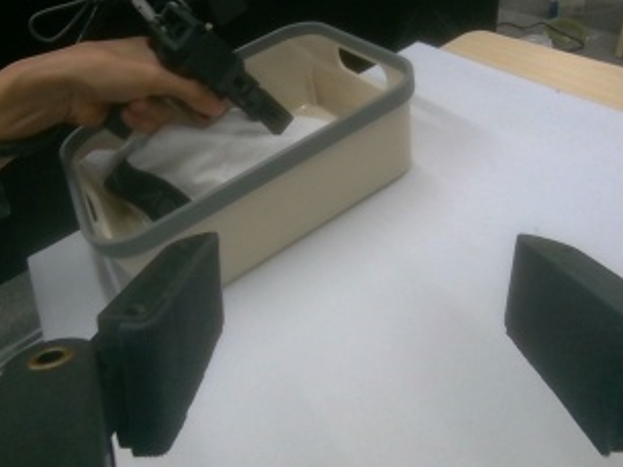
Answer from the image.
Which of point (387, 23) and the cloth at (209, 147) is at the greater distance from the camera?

point (387, 23)

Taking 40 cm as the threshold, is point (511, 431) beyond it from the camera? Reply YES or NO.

NO

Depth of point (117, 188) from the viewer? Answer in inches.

15.8 in

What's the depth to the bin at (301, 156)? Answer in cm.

30.5 cm

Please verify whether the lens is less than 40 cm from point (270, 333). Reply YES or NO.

YES

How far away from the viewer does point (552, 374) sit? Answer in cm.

8.3 cm

